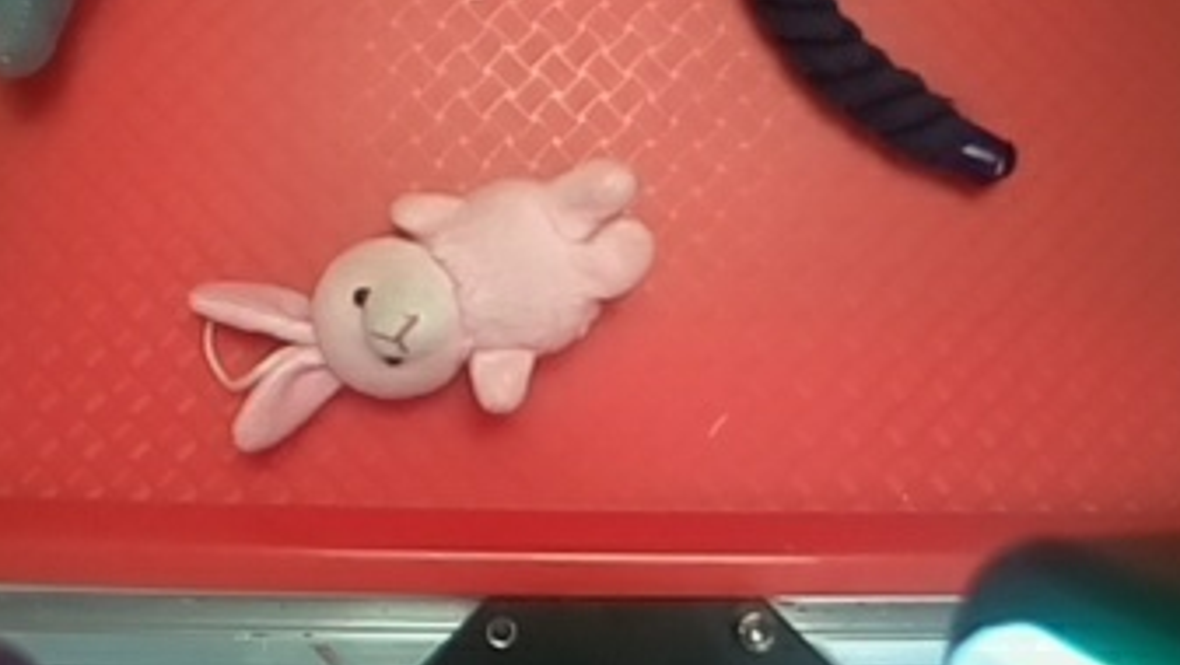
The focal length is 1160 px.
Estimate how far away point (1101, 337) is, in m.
0.291
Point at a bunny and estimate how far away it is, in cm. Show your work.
Position in the image: (491, 278)
Endpoints: (408, 194), (441, 387)
Apparent size = sqrt((441 - 408)^2 + (387 - 194)^2) = 196 px
True size ≈ 4.5 cm
Distance = focal length * true size / apparent size = 1160 * 4.5 / 196 = 26.6 cm
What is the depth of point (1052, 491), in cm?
28.9
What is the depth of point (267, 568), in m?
0.270
